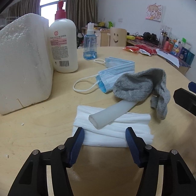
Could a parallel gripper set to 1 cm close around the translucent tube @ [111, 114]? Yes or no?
No
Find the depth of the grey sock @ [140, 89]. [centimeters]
Depth: 15.0 cm.
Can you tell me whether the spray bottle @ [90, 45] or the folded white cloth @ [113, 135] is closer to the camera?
The folded white cloth is nearer.
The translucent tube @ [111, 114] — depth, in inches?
I'd say 5.0 in.
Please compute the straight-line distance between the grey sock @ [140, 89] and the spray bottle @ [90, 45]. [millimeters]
approx 204 mm
